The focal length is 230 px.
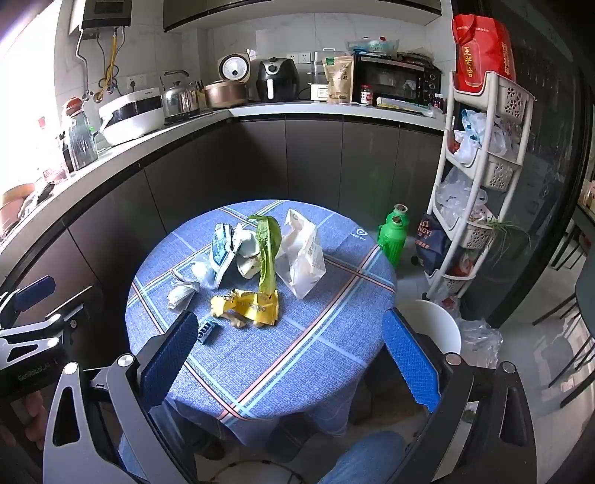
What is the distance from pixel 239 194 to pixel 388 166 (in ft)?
3.02

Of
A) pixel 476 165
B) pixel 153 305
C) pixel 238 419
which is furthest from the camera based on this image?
pixel 476 165

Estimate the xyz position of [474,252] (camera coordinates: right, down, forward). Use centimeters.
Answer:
(86.5, 1.1, 82.3)

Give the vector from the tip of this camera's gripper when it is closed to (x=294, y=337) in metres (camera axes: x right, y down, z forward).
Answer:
(0.003, 0.100, 0.209)

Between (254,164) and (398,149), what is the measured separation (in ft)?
2.69

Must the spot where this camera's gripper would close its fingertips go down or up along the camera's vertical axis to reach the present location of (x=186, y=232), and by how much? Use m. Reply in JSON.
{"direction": "up", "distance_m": 0.085}

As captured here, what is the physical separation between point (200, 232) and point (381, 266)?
447mm

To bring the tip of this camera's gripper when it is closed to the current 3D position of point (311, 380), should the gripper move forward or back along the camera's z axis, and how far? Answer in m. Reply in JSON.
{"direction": "forward", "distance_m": 0.152}

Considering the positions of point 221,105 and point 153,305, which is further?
point 221,105

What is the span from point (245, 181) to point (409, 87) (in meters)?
1.21

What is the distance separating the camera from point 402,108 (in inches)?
38.36

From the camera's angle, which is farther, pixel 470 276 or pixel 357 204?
pixel 357 204

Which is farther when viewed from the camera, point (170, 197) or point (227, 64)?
point (227, 64)

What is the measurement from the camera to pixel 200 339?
1.058 ft

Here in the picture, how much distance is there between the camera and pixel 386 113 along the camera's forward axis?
0.93 meters

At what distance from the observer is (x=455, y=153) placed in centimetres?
68.5

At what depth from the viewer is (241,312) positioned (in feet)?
1.20

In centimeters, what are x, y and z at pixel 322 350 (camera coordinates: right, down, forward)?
(4.6, 15.0, 31.7)

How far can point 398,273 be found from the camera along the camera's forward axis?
1171 mm

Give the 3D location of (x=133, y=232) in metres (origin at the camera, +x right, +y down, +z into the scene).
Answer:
(-0.516, -0.058, 0.615)

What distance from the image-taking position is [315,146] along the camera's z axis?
1138mm

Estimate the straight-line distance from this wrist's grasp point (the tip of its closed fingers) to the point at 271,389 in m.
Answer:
0.21

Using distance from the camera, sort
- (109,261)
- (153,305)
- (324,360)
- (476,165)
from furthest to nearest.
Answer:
(476,165) > (109,261) > (153,305) > (324,360)

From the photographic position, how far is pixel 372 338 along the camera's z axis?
1.065 ft

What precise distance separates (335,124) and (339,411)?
1186 mm

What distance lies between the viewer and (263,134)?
1.15 meters

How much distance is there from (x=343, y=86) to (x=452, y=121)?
24.14 inches
